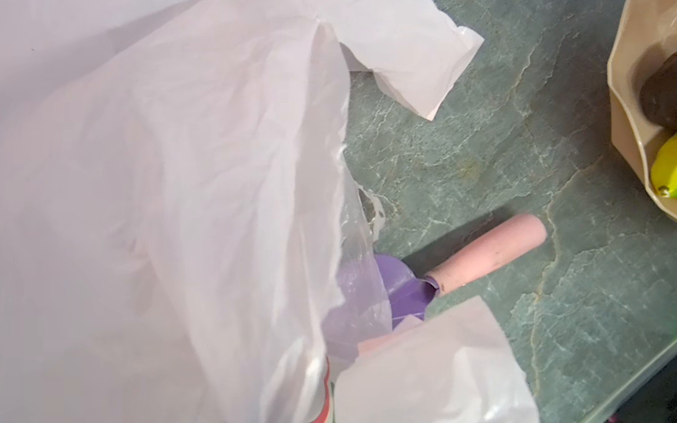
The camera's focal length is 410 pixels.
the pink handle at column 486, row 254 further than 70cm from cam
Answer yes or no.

no

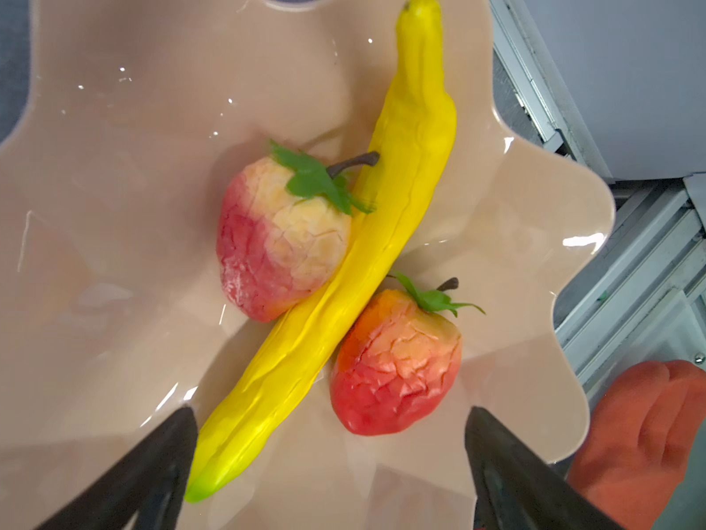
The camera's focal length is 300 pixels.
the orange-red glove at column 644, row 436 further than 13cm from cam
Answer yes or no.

yes

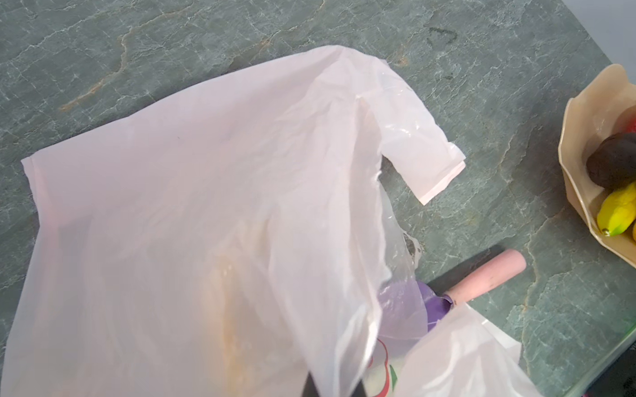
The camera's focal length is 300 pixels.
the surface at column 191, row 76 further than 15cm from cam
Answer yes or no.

yes

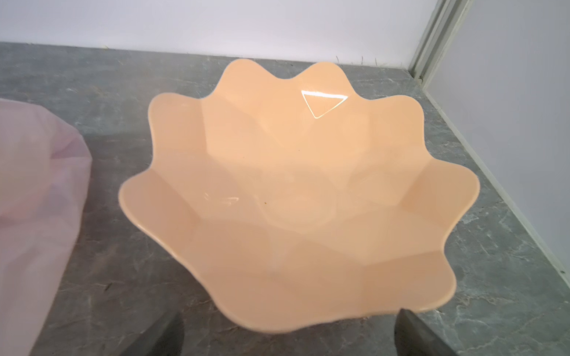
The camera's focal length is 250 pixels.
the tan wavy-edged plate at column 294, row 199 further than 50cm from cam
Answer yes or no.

no

